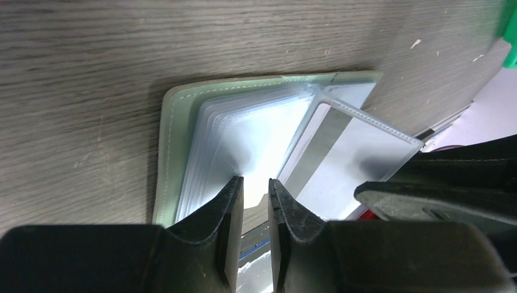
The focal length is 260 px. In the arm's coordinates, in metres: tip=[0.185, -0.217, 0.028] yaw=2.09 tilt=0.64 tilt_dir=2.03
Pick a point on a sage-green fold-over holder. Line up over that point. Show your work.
Sage-green fold-over holder: pixel (183, 97)
Where the gripper would land: (247, 172)
Error right in the image ≈ -0.021 m
Error up in the image ≈ 0.064 m
Image right, in the arm's axes = (cos(yaw), sin(yaw)) = (cos(2.09), sin(2.09)) = (-0.496, 0.868)
Image up, in the arm's axes = (-sin(yaw), cos(yaw)) = (-0.868, -0.496)
Move = error right × image right + error up × image up = -0.021 × (-0.496, 0.868) + 0.064 × (-0.868, -0.496) = (-0.045, -0.050) m
New position = tip + move = (0.185, -0.217) + (-0.045, -0.050) = (0.140, -0.267) m
Distance to move = √((-0.045)² + (-0.050)²) = 0.067 m
Already lined up (within 0.02 m)? 0.067 ≥ 0.02, so no
